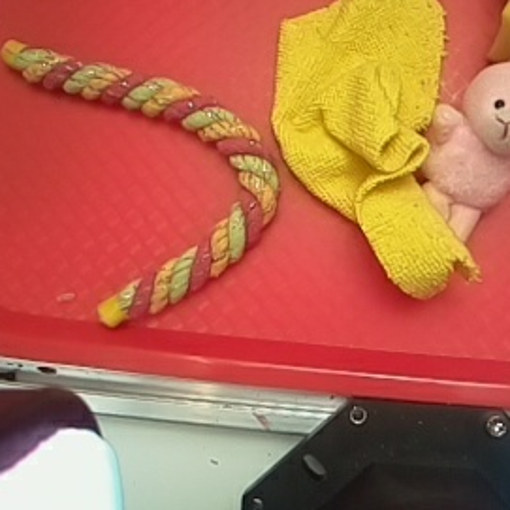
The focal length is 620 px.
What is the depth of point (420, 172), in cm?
27.2
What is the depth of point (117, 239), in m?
0.292
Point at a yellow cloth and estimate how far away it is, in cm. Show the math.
Pixel: (360, 61)
Edge pixels: (279, 139), (430, 119)
Apparent size = sqrt((430 - 279)^2 + (139 - 119)^2) = 152 px
True size: about 6.8 cm
Distance = focal length * true size / apparent size = 620 * 6.8 / 152 = 27.7 cm
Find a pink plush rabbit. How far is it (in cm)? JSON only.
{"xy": [480, 145], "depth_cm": 26.3}
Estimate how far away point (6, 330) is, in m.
0.282
